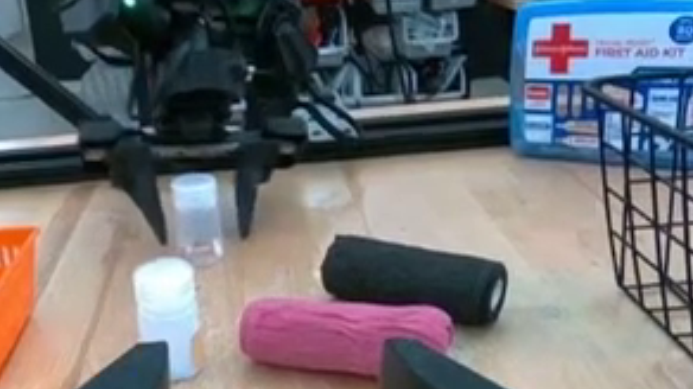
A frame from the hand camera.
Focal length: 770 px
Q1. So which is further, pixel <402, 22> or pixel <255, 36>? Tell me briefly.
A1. Pixel <402, 22> is deeper.

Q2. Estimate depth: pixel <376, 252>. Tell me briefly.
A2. The camera is 472 mm from pixel <376, 252>.

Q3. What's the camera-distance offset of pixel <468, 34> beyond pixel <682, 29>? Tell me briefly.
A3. Roughly 2085 mm.

